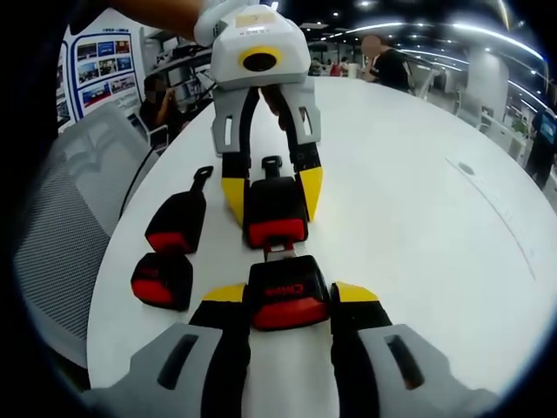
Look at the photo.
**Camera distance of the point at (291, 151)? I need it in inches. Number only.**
6.3

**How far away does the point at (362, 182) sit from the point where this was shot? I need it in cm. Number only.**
20.6

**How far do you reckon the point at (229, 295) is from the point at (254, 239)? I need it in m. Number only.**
0.061

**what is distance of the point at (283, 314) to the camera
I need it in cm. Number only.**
9.2

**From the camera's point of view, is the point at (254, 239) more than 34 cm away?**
No

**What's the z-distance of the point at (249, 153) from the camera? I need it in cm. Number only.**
16.6

